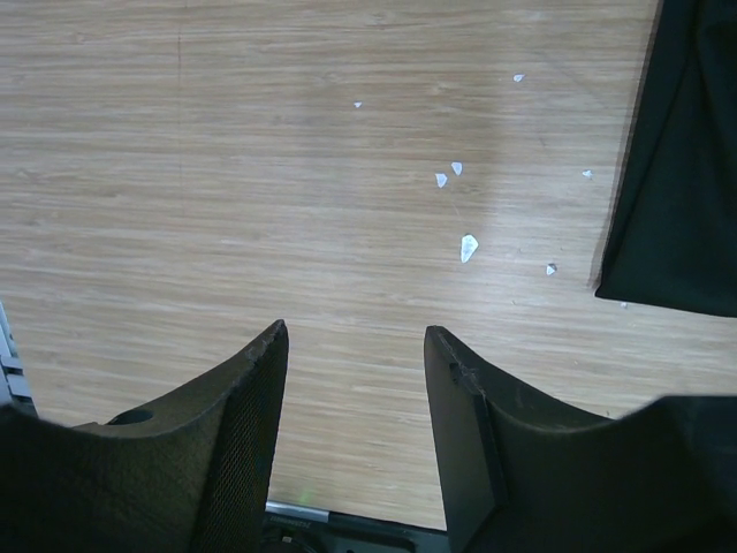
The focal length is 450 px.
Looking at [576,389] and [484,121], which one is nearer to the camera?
[484,121]

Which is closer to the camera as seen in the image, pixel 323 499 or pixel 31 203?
pixel 31 203

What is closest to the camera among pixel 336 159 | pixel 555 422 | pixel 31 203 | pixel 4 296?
pixel 555 422

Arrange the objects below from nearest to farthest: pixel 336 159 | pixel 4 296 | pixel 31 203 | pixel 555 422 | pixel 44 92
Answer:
1. pixel 555 422
2. pixel 336 159
3. pixel 44 92
4. pixel 31 203
5. pixel 4 296

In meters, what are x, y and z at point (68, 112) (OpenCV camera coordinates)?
(-0.185, -0.102, 0.274)

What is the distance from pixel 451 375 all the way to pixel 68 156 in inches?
11.62

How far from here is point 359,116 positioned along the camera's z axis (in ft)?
0.79

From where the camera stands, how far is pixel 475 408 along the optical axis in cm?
8.5

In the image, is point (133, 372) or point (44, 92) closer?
point (44, 92)

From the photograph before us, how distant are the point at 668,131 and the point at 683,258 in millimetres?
65

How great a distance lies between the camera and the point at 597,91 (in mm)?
215

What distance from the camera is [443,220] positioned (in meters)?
0.25

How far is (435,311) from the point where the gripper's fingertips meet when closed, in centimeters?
13.1

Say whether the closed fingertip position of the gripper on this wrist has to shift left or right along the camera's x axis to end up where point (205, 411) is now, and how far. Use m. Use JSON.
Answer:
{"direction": "left", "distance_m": 0.025}

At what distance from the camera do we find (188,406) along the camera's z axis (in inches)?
3.26

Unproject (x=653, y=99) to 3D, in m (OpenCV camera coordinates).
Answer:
(0.132, -0.083, 0.208)

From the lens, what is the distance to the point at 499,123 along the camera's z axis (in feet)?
0.75

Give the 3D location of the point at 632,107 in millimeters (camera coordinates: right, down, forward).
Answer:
(126, -82, 214)

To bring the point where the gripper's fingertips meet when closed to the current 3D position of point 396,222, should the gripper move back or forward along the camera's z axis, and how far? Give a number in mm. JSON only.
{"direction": "forward", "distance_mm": 109}

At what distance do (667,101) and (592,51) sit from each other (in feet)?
0.14

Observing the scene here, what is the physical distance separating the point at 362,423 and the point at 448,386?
22.1 centimetres

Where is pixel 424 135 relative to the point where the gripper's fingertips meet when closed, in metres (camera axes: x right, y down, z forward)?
(0.032, -0.094, 0.089)

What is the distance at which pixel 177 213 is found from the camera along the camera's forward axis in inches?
11.18

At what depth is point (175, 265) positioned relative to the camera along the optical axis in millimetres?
298

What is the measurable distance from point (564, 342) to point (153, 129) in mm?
274

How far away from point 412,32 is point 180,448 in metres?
0.22

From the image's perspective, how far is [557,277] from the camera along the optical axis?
25.1 cm
